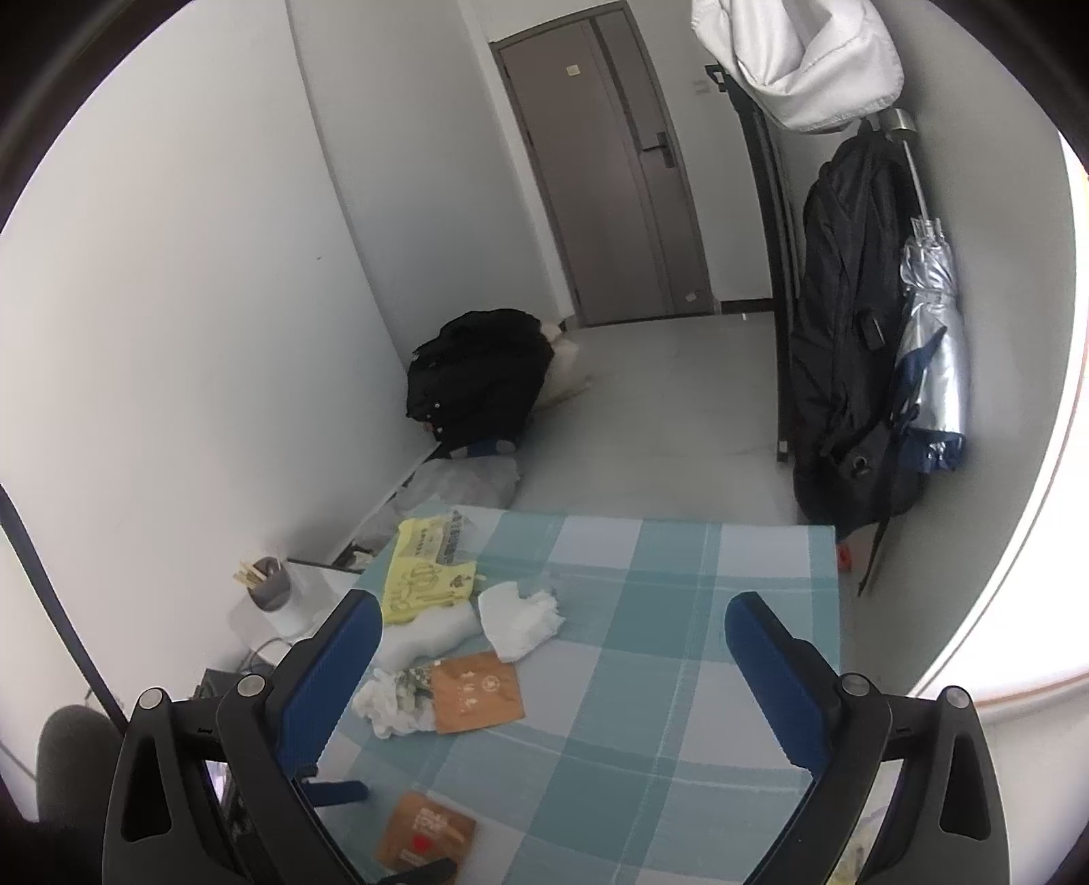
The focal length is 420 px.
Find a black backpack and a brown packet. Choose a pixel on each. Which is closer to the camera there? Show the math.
Black backpack: at (474, 379), depth ≈ 113.3 cm
Brown packet: at (474, 689), depth ≈ 26.8 cm
Depths: 26.8 < 113.3
Closer: brown packet
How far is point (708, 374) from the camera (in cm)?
154.6
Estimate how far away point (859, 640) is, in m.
0.539
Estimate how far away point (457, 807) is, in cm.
20.0
